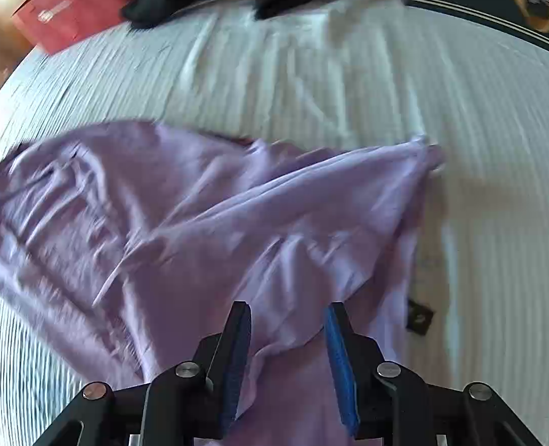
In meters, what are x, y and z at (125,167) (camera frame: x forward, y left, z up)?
(0.253, 0.133, 0.050)

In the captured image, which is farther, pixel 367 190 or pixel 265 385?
pixel 367 190

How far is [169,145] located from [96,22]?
0.387m

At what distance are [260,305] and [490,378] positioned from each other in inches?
5.94

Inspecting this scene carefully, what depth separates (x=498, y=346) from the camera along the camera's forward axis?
0.471 ft

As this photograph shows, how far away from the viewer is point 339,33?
26.5 centimetres

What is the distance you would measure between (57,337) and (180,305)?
15.1 cm

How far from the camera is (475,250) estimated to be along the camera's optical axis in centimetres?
16.9

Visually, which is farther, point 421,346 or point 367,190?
point 367,190

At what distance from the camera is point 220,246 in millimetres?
193

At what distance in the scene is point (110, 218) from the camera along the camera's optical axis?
0.241 metres

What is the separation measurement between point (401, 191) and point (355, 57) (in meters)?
0.147

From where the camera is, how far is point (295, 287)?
17.3cm

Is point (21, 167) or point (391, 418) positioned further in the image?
point (21, 167)

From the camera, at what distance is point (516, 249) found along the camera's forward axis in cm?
16.0

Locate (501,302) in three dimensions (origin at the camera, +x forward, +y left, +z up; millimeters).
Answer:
(152, -141, -49)

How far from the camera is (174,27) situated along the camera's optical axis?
1.134 ft

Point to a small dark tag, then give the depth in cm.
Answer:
(420, 317), 16.4 cm
